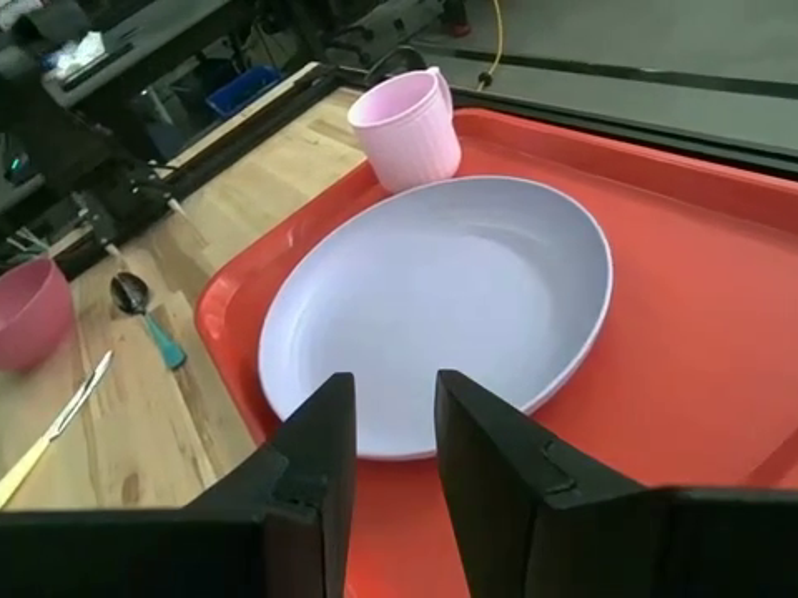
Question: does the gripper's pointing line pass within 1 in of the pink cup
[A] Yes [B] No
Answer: B

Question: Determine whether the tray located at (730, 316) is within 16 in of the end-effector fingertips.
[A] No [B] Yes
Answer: B

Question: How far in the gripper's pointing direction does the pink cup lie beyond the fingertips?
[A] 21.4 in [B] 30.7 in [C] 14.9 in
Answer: C

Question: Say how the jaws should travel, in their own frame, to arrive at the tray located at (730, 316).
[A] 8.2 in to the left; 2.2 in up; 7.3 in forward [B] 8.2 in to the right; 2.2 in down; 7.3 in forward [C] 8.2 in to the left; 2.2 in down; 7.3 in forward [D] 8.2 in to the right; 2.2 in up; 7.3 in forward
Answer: B

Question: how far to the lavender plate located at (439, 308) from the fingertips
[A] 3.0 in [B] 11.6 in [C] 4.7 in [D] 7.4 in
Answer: B

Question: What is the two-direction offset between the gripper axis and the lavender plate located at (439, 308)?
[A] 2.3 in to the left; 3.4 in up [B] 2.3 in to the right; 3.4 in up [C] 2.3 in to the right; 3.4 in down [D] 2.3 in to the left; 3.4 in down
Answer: C

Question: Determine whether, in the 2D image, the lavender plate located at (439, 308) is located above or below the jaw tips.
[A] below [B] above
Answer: B

